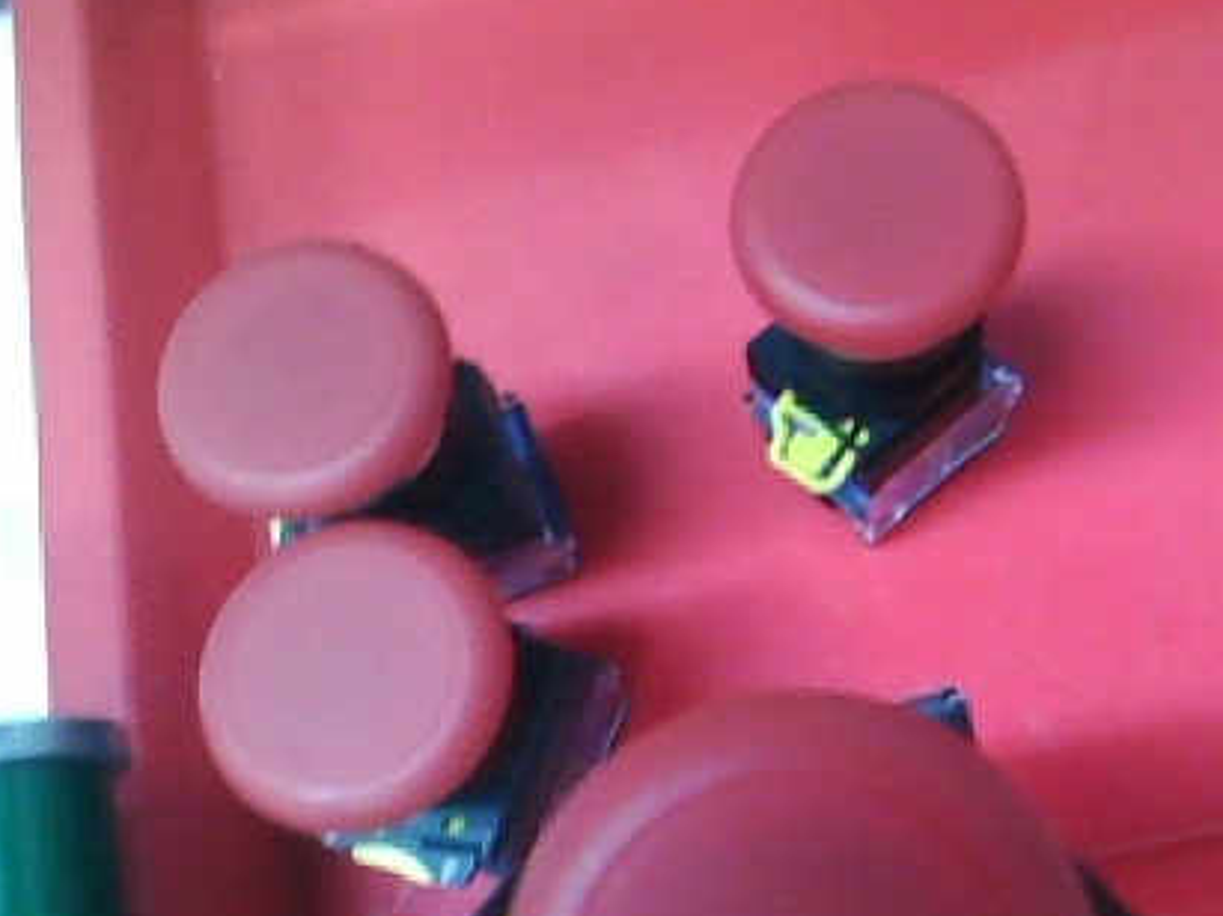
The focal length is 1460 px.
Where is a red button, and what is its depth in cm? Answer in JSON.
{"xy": [310, 358], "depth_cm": 19.1}
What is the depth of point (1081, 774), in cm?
24.2
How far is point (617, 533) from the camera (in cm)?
26.1
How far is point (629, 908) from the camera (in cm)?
8.5
